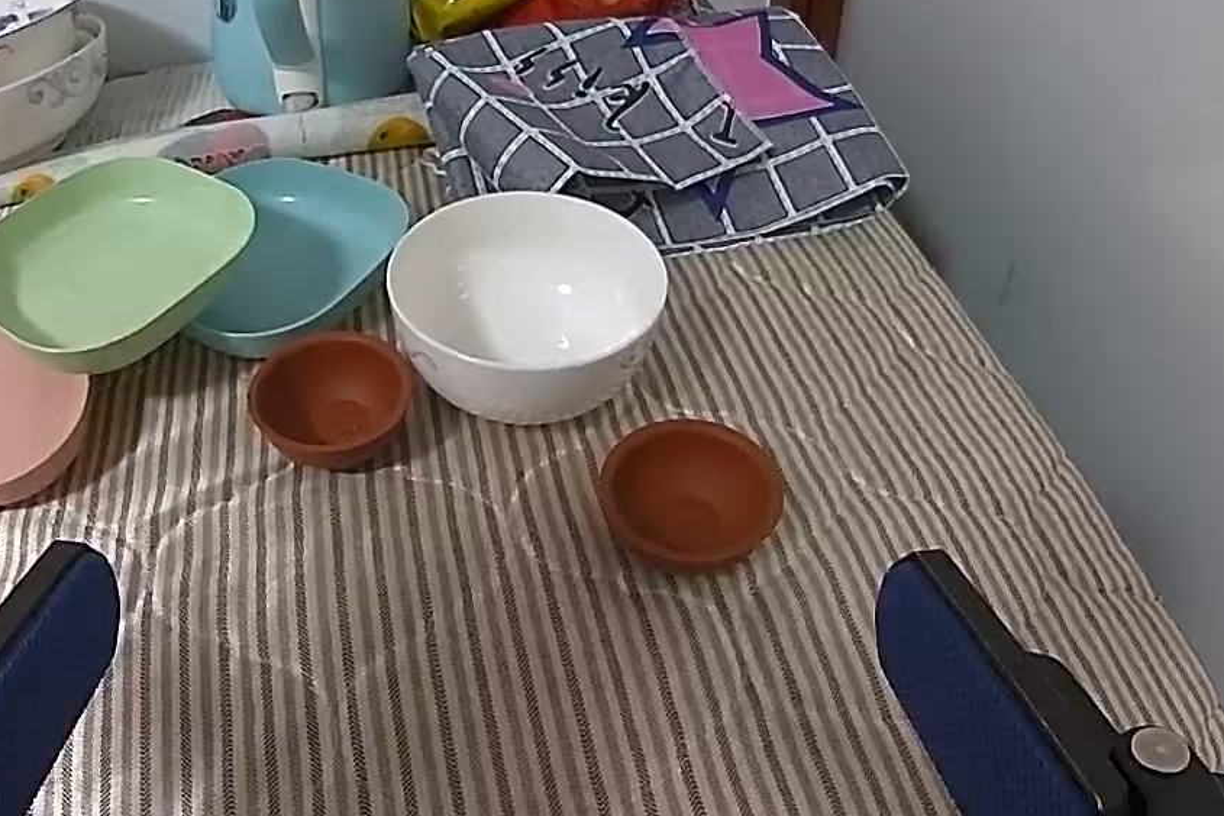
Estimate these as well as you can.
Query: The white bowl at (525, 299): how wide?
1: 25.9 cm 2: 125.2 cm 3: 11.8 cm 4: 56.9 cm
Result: 3
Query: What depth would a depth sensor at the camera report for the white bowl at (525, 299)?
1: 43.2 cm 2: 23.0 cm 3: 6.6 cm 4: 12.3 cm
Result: 1
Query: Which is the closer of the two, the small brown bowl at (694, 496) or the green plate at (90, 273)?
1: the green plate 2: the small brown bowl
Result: 2
